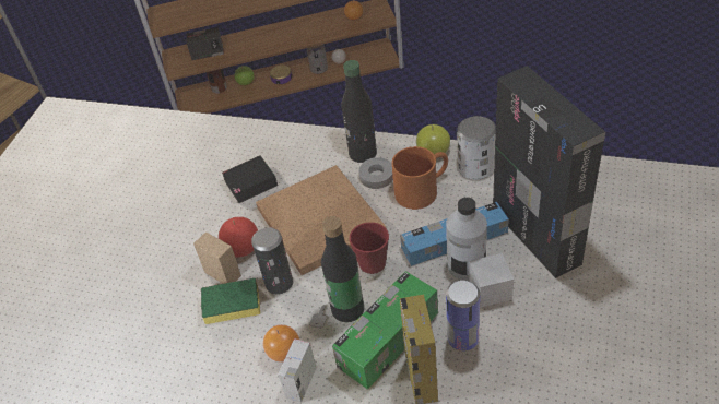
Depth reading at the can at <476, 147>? It's about 153cm away.
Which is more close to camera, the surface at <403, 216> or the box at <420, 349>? I'd say the box at <420, 349>.
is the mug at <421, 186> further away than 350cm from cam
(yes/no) no
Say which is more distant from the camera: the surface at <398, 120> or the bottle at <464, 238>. The surface at <398, 120> lies farther out.
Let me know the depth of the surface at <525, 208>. 141cm.
